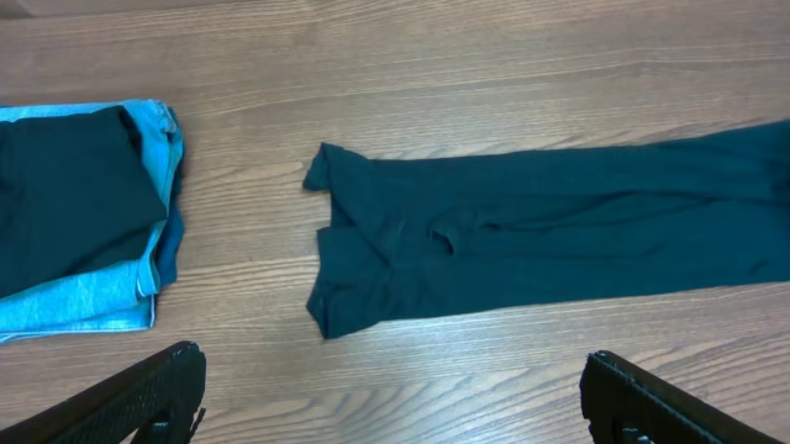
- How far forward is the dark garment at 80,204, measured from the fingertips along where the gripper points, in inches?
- It's 10.9 in.
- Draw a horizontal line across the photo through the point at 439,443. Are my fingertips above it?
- Yes.
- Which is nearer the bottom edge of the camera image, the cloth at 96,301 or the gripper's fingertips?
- The gripper's fingertips are closer to the bottom edge than the cloth at 96,301.
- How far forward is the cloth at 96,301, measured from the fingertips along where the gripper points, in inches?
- It's 10.1 in.
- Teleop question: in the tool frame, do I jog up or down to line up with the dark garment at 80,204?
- Move the gripper down.
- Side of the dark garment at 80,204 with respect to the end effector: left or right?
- Left!
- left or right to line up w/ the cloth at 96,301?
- It's left for the cloth at 96,301.
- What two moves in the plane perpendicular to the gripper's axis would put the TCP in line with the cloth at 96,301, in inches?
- It's 12.0 in left and 7.0 in down.
